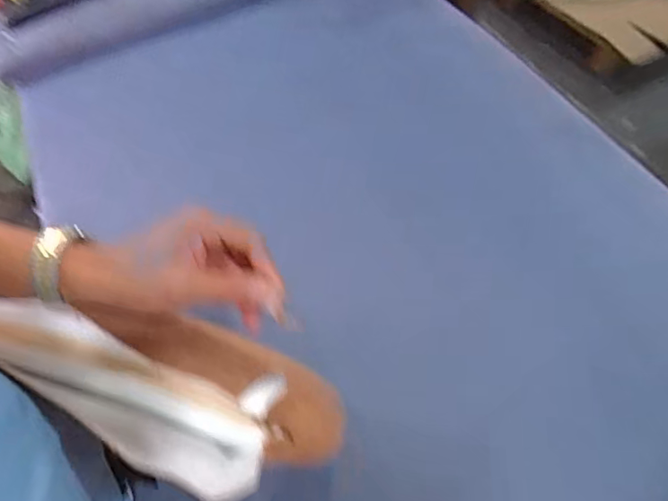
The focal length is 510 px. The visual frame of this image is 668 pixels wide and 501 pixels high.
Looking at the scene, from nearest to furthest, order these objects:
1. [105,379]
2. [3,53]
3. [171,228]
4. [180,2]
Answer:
[171,228] → [105,379] → [3,53] → [180,2]

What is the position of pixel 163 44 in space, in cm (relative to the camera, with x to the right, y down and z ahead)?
(-28.9, -34.8, 82.8)

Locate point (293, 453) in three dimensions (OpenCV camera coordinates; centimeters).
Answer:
(-3.0, 14.3, 36.3)

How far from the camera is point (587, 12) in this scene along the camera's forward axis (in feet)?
5.639

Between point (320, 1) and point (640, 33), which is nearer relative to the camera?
point (320, 1)

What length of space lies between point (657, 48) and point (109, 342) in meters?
1.943

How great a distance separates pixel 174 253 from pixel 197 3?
0.738 meters

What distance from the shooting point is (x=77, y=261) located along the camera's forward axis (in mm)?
330

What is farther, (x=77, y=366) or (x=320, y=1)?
(x=320, y=1)

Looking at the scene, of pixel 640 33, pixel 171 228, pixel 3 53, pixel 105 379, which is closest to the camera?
pixel 171 228

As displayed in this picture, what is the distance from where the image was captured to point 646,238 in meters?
0.646

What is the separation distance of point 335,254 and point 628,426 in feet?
1.614

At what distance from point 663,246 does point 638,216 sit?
0.042 metres

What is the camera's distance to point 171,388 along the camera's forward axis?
0.369 metres

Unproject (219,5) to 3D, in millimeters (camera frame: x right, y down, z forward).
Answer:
(-205, -433, 876)

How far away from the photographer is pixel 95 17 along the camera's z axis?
84.5cm

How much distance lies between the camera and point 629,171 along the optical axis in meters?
0.666

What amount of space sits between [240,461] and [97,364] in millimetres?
131

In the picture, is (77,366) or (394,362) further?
(394,362)

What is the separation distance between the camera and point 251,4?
2.811 ft

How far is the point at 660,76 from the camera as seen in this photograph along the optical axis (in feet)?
5.705

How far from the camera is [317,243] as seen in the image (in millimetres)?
944

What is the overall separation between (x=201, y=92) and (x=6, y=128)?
0.488 m
